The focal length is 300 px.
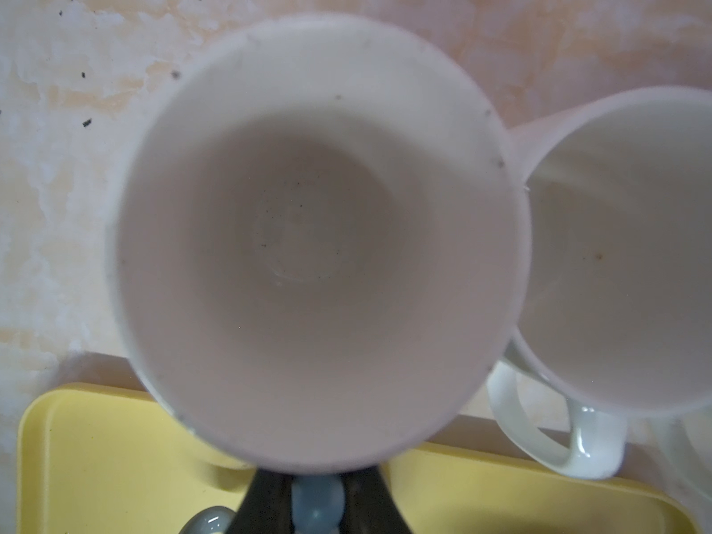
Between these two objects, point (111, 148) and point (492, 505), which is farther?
point (492, 505)

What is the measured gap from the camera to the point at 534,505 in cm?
19.1

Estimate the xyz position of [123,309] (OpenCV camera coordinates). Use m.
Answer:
(-0.044, 0.008, 0.052)

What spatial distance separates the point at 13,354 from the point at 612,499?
36.5 cm

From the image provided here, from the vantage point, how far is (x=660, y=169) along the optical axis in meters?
0.10

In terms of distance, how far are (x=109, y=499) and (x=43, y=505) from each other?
0.05 m

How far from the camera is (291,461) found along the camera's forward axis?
60 millimetres

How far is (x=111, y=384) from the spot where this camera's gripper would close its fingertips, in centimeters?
15.8

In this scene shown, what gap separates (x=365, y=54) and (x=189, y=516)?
24.5 centimetres

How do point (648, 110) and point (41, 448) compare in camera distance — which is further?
point (41, 448)

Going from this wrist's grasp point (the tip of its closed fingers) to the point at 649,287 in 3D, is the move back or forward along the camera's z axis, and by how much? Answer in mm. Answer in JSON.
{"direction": "forward", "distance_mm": 20}

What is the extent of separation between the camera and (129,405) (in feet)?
0.55

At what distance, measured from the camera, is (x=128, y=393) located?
0.544ft

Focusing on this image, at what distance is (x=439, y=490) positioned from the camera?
186 mm

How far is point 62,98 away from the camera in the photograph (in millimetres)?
148

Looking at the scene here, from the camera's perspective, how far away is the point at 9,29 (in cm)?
14.1

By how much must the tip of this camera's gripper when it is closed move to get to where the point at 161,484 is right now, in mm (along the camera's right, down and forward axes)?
(-109, 79, 80)

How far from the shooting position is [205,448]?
17.5 cm

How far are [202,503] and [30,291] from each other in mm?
162

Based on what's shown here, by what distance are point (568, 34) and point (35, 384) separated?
0.36 metres

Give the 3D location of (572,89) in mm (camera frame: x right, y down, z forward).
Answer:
(110, -85, 167)

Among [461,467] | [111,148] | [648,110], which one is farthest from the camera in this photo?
[461,467]

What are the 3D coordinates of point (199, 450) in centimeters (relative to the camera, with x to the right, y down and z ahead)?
(-9.6, 10.4, 17.5)

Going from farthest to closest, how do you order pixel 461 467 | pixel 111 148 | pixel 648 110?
pixel 461 467 → pixel 111 148 → pixel 648 110

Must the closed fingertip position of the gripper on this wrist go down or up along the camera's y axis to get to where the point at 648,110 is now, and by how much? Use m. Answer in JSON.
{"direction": "up", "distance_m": 0.084}

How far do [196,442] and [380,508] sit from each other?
0.527ft
